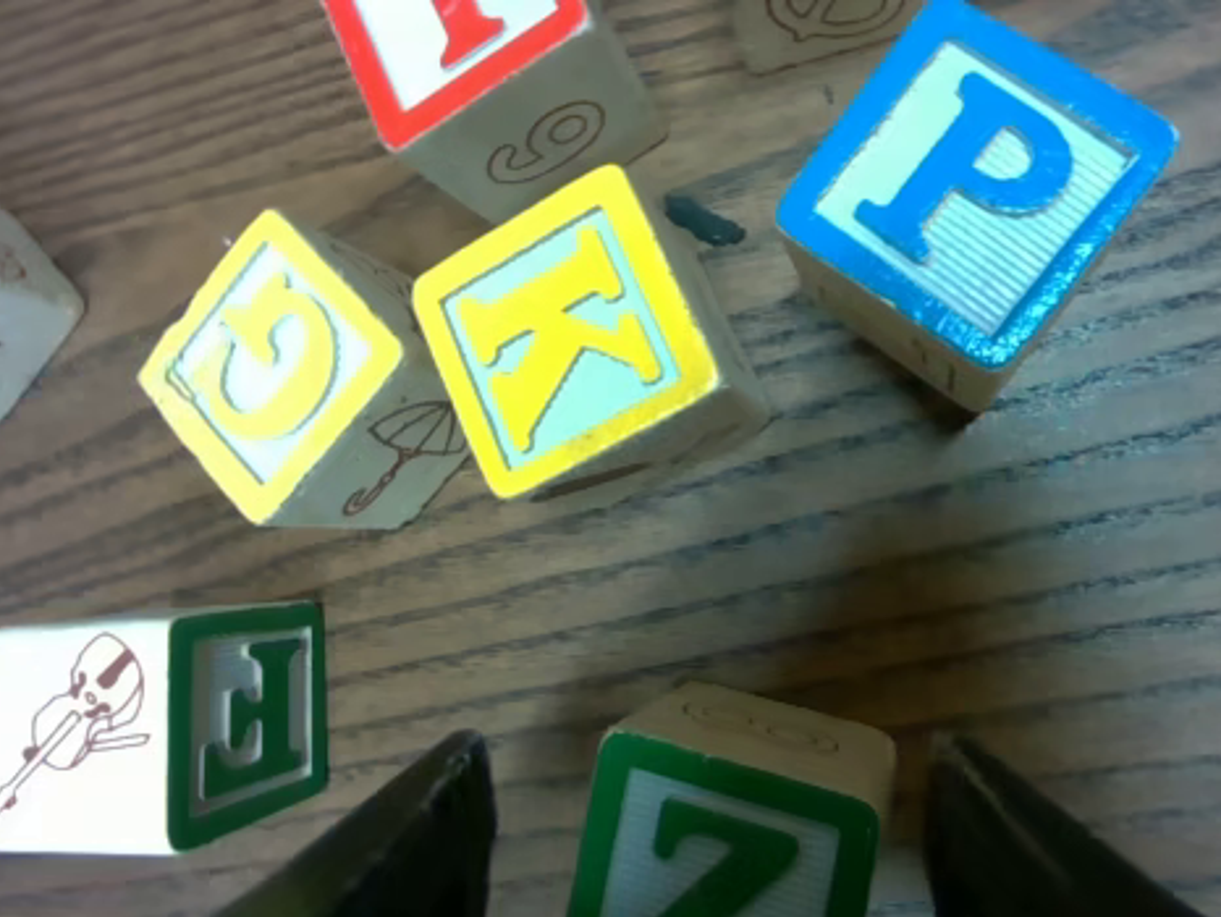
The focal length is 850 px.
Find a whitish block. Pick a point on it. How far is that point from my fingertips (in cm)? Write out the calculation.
Where the fingertips would meet: pixel (703, 780), depth ≈ 9.5 cm
Whitish block: pixel (150, 711), depth ≈ 10.5 cm
Forward = object depth - fingertip depth = 10.5 - 9.5 = 1.0 cm
Right of the fingertips ≈ -6.9 cm
Down from the fingertips ≈ -0.4 cm
Straight-line distance = sqrt(forward^2 + right^2 + down^2) = sqrt(1.0^2 + (-6.9)^2 + (-0.4)^2) = 7.0 cm
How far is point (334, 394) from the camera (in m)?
0.102
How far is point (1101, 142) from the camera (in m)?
0.083
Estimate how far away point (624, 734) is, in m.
0.083
